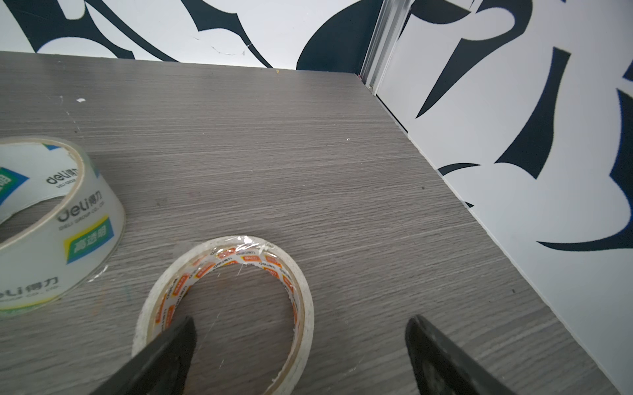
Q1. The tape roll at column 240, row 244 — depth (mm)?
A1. 145 millimetres

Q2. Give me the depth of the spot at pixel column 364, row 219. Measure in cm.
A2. 21.0 centimetres

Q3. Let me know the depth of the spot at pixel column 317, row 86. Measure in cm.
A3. 36.5 centimetres

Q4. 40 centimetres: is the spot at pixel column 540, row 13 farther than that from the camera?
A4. no

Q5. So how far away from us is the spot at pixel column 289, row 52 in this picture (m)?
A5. 0.402 metres

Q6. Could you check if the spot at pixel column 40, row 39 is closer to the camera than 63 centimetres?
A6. yes

